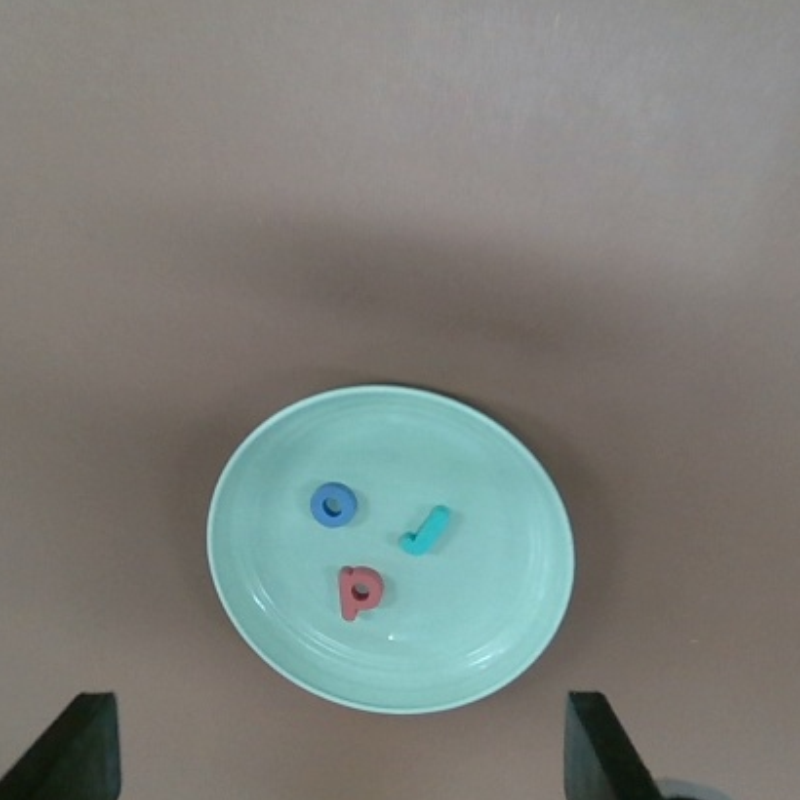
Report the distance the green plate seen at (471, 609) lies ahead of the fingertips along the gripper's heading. 0.261 meters
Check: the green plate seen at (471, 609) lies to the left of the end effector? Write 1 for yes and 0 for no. 0
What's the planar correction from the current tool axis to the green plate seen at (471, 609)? right 0.055 meters / down 0.068 meters
